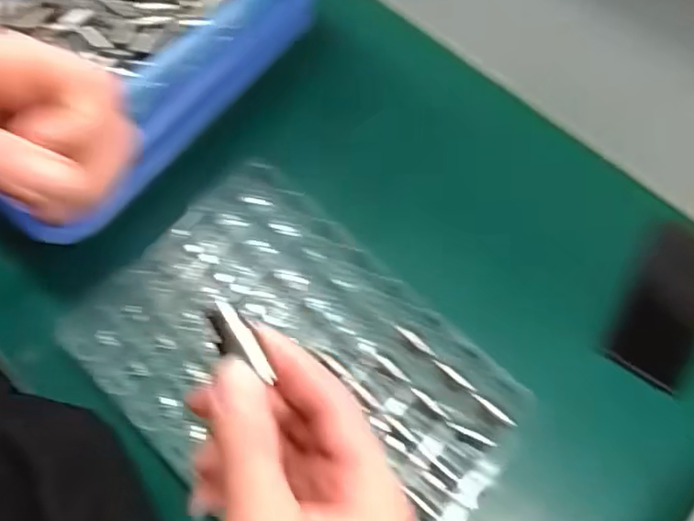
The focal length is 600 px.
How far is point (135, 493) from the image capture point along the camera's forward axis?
1.336 feet

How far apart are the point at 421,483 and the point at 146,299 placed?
29.6 centimetres

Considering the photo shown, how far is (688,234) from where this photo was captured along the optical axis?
0.630 metres

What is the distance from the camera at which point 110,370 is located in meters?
0.530

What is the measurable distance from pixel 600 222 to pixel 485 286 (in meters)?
0.139

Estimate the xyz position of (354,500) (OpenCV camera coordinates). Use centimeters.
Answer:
(0.2, 8.3, 21.2)

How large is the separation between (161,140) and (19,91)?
0.337 metres

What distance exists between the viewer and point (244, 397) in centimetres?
20.5

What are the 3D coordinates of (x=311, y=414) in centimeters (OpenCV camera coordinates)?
(-1.4, 5.7, 22.5)

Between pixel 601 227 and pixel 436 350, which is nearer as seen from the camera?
pixel 436 350

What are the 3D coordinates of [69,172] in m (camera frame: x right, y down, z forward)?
(-0.094, -0.030, 0.193)

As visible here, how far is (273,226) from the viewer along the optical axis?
0.595 metres

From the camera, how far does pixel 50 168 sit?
0.190 meters

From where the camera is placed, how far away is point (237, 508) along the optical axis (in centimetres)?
18.8

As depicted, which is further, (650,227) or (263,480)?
(650,227)

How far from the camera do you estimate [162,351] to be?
1.810 ft

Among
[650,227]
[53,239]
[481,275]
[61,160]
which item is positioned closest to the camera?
[61,160]

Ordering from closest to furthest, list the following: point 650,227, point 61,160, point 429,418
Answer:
point 61,160 → point 429,418 → point 650,227

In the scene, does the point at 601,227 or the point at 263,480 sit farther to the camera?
the point at 601,227

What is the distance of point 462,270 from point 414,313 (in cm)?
18.0

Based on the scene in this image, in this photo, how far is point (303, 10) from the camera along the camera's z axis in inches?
21.31

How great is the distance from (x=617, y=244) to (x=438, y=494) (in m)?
0.329

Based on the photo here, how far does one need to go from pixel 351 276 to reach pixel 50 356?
0.288m
